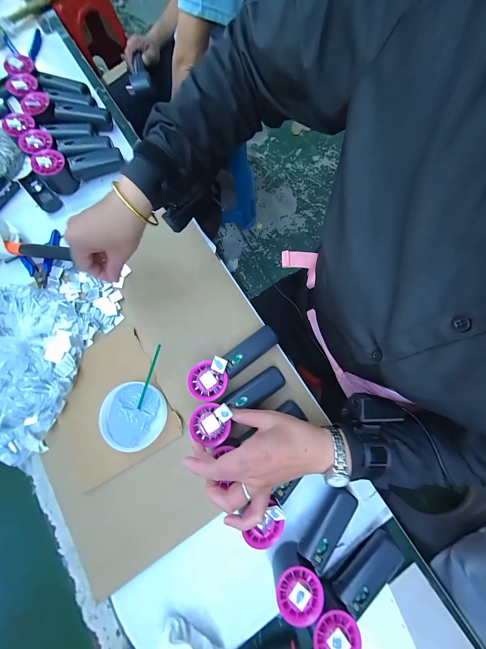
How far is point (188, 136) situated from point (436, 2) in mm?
212

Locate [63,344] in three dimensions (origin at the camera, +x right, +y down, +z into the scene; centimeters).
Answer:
(-29.8, 3.3, 37.8)

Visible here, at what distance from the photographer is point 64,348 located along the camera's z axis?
37.9cm

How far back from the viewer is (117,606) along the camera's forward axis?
32.0 centimetres

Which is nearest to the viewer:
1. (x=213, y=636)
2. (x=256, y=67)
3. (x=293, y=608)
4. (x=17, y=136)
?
(x=256, y=67)

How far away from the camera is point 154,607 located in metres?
0.318

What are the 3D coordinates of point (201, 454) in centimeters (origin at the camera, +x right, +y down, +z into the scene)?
(-5.3, 16.6, 29.0)

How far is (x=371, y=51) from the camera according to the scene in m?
0.152

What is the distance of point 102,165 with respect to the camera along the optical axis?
0.454 metres

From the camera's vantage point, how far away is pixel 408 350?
0.199m

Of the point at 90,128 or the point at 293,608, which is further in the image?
the point at 90,128

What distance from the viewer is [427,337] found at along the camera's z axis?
18.3 centimetres

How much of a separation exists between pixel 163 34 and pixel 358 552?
1.310m

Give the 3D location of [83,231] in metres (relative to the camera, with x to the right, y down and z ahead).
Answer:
(-0.195, -0.114, 0.277)

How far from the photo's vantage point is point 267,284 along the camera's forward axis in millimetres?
1172

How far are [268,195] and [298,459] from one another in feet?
4.498

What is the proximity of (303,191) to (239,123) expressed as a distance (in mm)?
1193

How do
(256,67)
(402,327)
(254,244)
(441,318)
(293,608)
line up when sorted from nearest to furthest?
1. (441,318)
2. (402,327)
3. (256,67)
4. (293,608)
5. (254,244)

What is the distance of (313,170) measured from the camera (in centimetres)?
131.3

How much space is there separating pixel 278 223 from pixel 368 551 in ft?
4.224

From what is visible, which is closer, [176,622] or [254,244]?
[176,622]

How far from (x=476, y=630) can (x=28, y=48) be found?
1646 mm

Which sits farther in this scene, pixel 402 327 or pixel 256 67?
pixel 256 67
